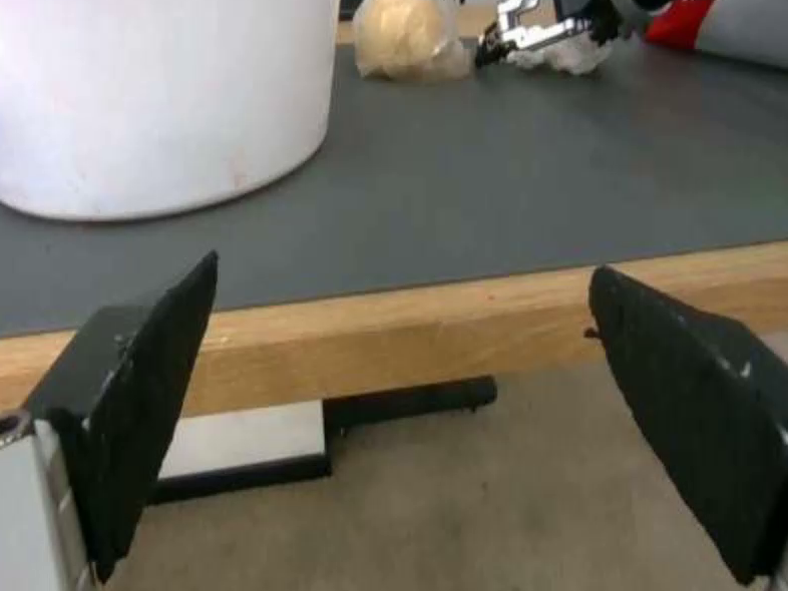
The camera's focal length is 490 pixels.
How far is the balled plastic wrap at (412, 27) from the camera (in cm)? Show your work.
Real span ≈ 8.8 cm
Edges: (353, 27), (456, 27)
Span in pixels = 456 - 353 = 103 px
Distance from the camera = focal length × real span / span in pixels = 490 × 8.8 / 103 = 41.9 cm
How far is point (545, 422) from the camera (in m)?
1.250
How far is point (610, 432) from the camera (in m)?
1.226
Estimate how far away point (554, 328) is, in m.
0.181
